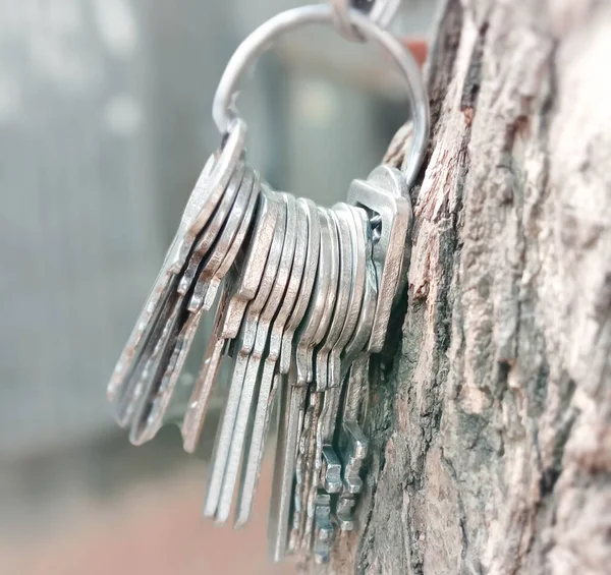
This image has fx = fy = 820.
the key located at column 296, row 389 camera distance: 13 centimetres
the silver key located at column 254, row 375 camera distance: 13 centimetres
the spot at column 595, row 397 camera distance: 10 centimetres
